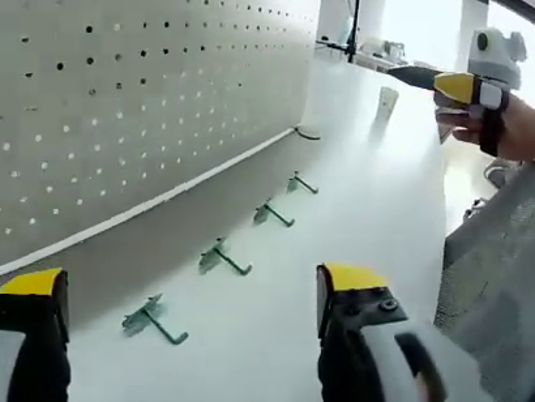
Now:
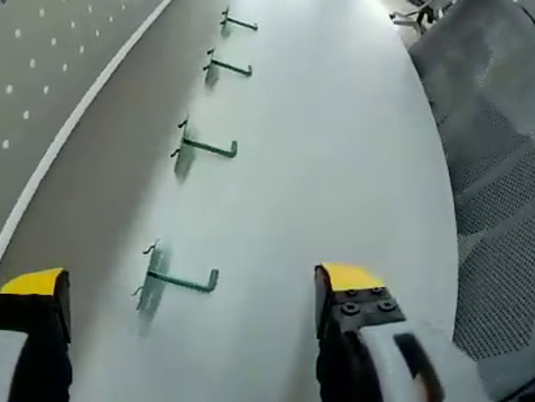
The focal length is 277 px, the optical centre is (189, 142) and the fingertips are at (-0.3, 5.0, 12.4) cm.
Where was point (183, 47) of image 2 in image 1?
[252, 188]
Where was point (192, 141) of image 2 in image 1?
[221, 253]
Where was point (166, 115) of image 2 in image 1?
[212, 230]
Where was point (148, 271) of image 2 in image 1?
[143, 308]
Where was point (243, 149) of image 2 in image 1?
[255, 273]
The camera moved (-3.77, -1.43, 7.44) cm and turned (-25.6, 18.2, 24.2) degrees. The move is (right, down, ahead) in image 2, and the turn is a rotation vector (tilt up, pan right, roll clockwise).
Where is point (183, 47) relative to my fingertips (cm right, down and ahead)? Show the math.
Same point in image 1: (252, 188)
Lens distortion: too large to triangulate
Depth ≈ 28.5 cm
Right of the camera ≈ -0.7 cm
Down from the camera ≈ -10.2 cm
Offset = (right, down, depth) - fingertips = (-0.7, -10.2, 28.5) - (-0.3, 5.0, 12.4) = (-0.4, -15.2, 16.1) cm
Between the fingers? no
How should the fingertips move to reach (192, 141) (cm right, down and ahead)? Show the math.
Same point in image 1: (221, 253)
Lens distortion: too large to triangulate
Depth ≈ 20.4 cm
Right of the camera = (x - centre x) · depth / focal length = (192 - 189) · 20.4 / 277 = 0.2 cm
Down from the camera = (y - centre y) · depth / focal length = (141 - 142) · 20.4 / 277 = -0.1 cm
Offset = (right, down, depth) - fingertips = (0.2, -0.1, 20.4) - (-0.3, 5.0, 12.4) = (0.5, -5.1, 8.0) cm
Between the fingers? no
